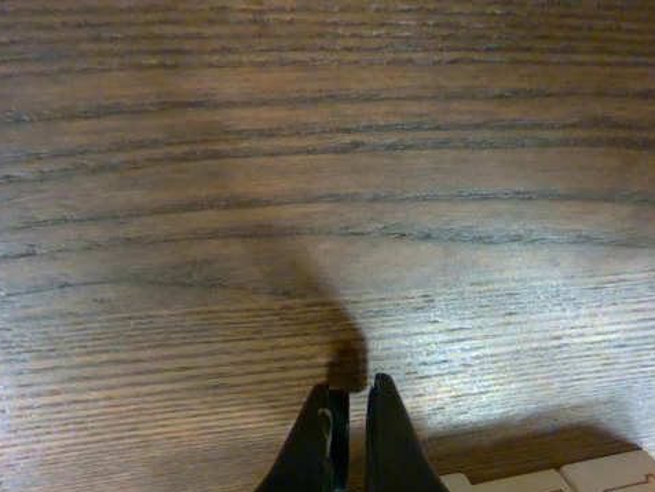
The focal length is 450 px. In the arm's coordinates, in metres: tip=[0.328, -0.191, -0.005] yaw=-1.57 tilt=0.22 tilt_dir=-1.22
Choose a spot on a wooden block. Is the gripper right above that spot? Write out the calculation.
Wooden block: pixel (625, 474)
Going straight down, the gripper lands at: (333, 393)
Offset right in the picture: about 0.084 m
Offset up in the picture: about -0.038 m
Picture right, in the arm's axes = (cos(yaw), sin(yaw)) = (cos(-1.57), sin(-1.57)) = (0.001, -1.000)
Picture up, in the arm's axes = (-sin(yaw), cos(yaw)) = (1.000, 0.001)
Move = offset right * picture right + offset up * picture up = 0.084 * (0.001, -1.000) + (-0.038) * (1.000, 0.001) = (-0.038, -0.084) m
Goal = tip + move = (0.328, -0.191) + (-0.038, -0.084) = (0.290, -0.275) m
Distance to move = sqrt((-0.038)^2 + (-0.084)^2) = 0.092 m
Lined up (within 0.02 m)? 0.092 >= 0.02, so no
